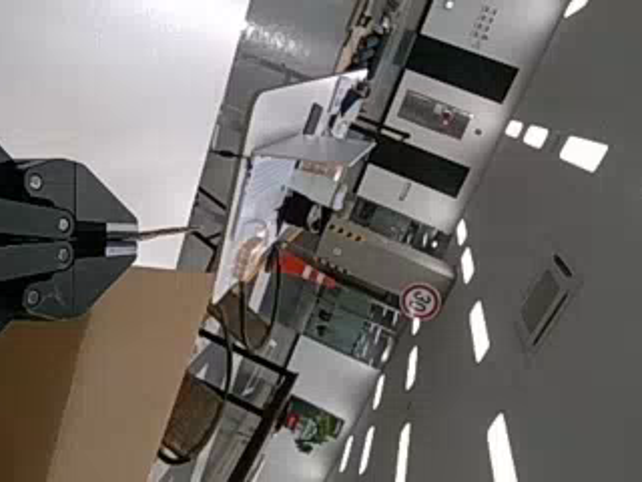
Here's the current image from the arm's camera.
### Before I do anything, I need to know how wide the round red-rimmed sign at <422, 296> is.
18.9 inches

